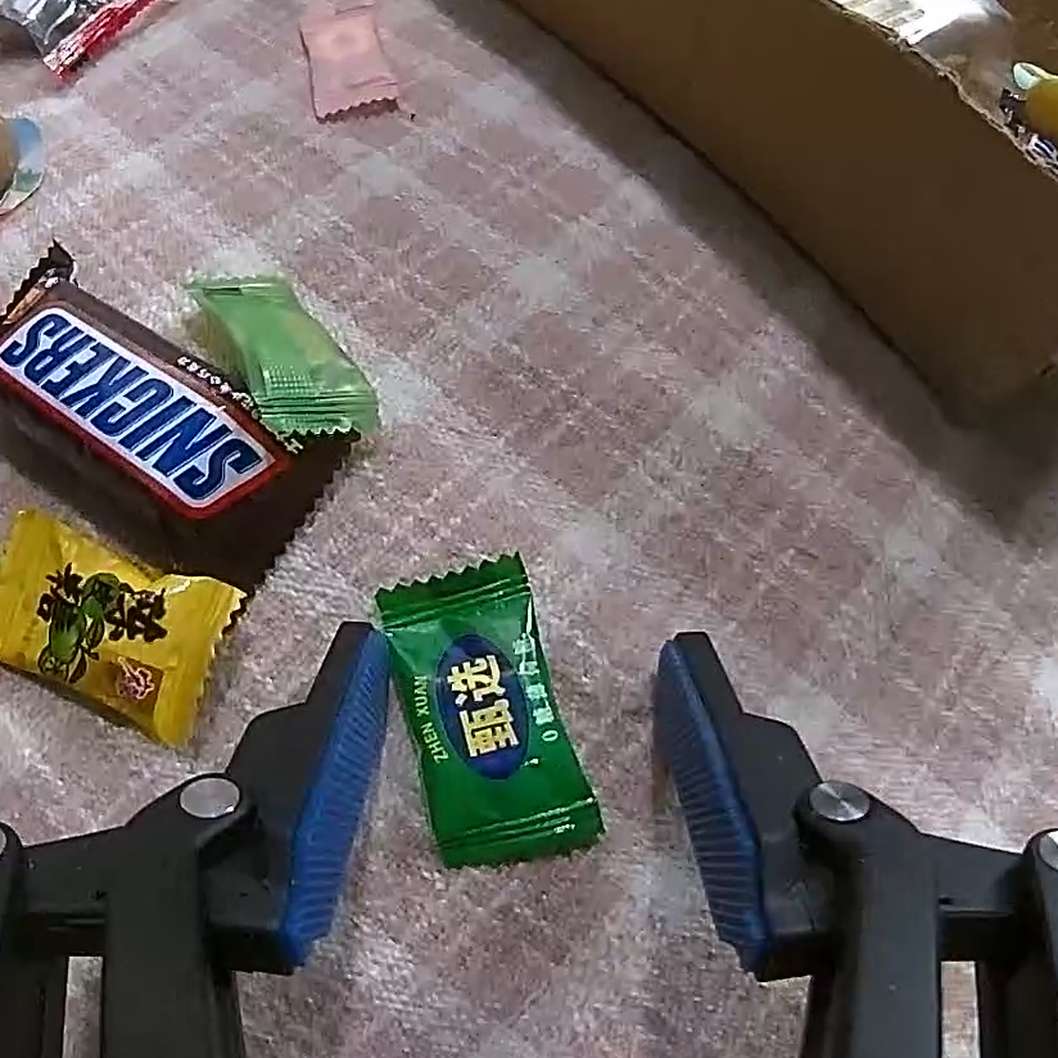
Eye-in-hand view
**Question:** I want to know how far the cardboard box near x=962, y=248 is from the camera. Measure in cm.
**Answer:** 13.2

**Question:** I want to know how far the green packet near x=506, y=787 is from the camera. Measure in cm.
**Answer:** 11.2

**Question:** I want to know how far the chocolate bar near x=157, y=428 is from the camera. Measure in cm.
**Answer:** 11.9

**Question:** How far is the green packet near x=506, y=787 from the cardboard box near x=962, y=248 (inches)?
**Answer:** 5.0

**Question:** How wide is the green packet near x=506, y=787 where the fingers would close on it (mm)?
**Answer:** 23

